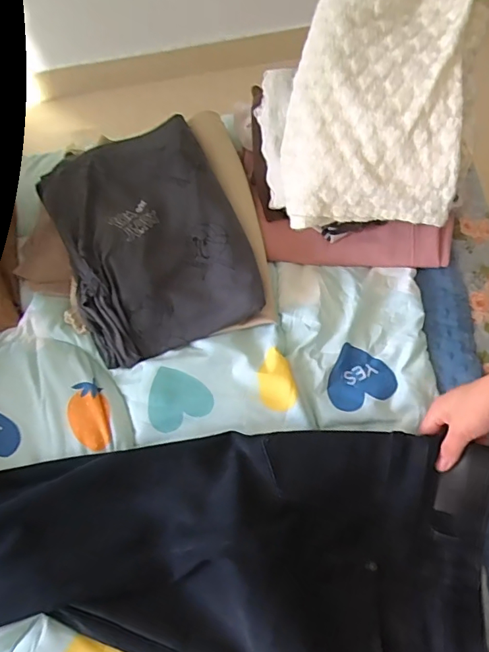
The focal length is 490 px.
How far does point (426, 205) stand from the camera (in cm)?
60.0

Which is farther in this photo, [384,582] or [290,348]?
[290,348]

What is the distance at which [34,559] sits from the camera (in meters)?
0.55

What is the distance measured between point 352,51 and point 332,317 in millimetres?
330

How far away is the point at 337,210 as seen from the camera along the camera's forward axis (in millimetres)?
625

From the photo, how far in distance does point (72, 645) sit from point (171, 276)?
1.469 feet

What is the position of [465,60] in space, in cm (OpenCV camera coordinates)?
(26.0, -31.2, 57.3)

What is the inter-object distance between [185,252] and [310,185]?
7.39 inches

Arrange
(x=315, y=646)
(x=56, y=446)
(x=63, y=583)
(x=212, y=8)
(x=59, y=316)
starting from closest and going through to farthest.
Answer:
1. (x=315, y=646)
2. (x=63, y=583)
3. (x=56, y=446)
4. (x=59, y=316)
5. (x=212, y=8)

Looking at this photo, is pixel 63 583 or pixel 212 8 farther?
pixel 212 8

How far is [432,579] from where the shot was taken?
53.4cm

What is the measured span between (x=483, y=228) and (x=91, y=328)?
23.25 inches

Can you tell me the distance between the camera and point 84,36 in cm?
149.7

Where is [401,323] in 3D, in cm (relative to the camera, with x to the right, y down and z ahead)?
(20.7, -0.3, 64.1)

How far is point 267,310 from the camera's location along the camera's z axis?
66.9cm

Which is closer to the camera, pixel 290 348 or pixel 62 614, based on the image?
pixel 62 614

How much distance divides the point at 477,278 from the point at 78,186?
1.865 ft

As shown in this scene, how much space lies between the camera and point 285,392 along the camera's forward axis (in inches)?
24.30

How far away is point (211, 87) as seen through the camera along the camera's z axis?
1.55 metres

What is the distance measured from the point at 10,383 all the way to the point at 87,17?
4.151 ft

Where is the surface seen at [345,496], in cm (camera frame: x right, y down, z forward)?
(11.4, 19.4, 55.3)

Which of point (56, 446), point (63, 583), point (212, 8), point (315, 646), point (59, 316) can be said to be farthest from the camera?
point (212, 8)

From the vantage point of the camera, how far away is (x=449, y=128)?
1.854 ft
